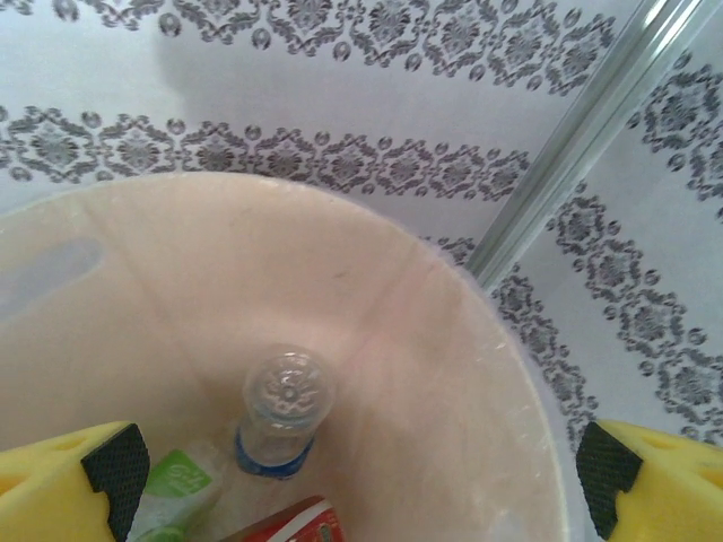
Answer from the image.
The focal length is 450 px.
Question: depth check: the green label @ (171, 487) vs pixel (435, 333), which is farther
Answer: the green label @ (171, 487)

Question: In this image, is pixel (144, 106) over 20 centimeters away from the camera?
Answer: yes

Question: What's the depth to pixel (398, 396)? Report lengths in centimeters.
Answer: 28.7 centimeters

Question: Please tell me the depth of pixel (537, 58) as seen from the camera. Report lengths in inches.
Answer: 14.7 inches

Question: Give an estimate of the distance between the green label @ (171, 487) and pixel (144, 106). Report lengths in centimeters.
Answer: 29.0 centimeters

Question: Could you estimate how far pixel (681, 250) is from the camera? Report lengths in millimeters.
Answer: 359 millimeters

